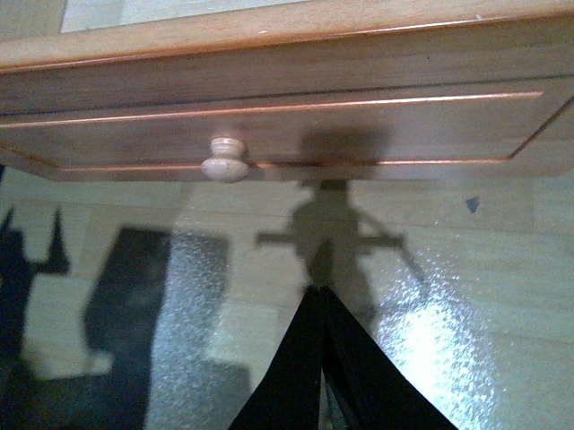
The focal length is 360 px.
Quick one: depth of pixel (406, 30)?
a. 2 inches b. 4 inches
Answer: b
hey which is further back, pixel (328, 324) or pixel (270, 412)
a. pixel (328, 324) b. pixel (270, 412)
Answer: a
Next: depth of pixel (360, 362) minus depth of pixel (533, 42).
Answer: -1 inch.
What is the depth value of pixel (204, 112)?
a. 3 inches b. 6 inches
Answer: b
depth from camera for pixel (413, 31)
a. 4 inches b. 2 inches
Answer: a
